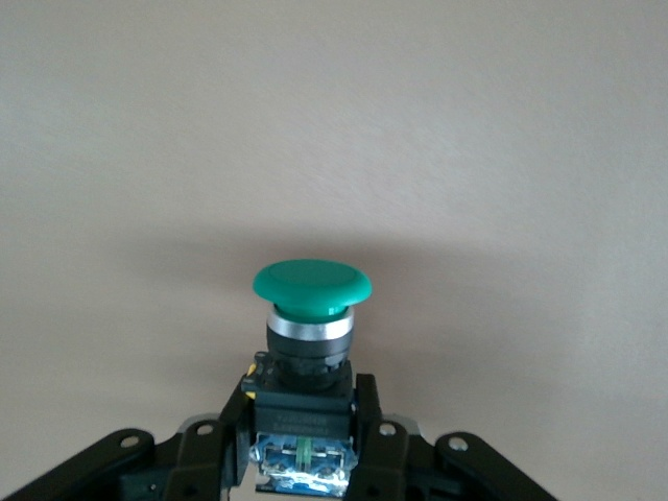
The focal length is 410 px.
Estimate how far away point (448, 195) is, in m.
0.21
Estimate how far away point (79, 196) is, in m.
0.22
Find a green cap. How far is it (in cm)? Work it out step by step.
Location: (311, 291)
Endpoints: (255, 290), (371, 290)
Apparent size = 371 - 255 = 116 px
Physical size ~ 3.8 cm
Distance = focal length * physical size / apparent size = 410 * 3.8 / 116 = 13.4 cm
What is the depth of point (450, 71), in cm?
20.1
